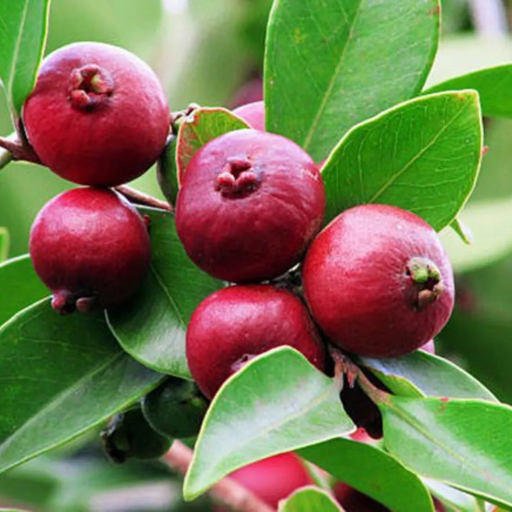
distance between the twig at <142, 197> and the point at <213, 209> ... 38 millimetres.
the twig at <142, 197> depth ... 351 millimetres.
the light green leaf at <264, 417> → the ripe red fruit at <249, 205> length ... 42 millimetres.
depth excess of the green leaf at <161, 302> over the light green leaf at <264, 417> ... 52 millimetres.
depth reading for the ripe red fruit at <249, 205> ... 315 millimetres.
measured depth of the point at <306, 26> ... 350 millimetres.
